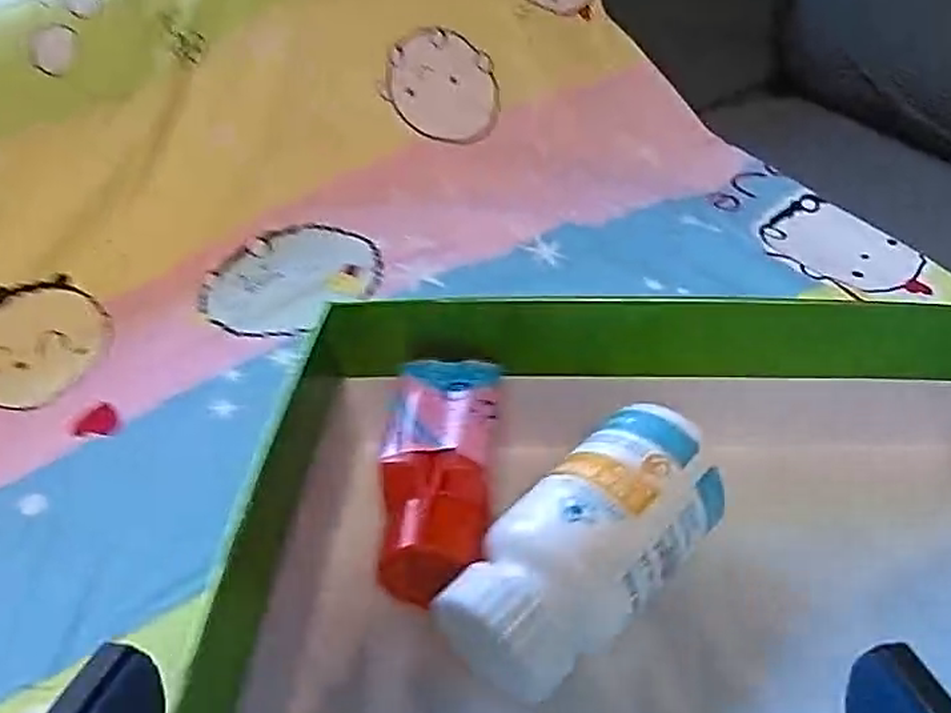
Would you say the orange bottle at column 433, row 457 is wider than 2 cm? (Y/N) Y
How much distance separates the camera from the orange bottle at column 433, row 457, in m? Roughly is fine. 0.26
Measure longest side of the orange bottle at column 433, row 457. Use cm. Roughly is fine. 8
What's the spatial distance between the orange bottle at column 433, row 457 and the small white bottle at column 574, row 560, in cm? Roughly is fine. 6
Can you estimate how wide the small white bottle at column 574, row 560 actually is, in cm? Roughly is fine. 5
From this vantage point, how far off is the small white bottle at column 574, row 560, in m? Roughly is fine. 0.23
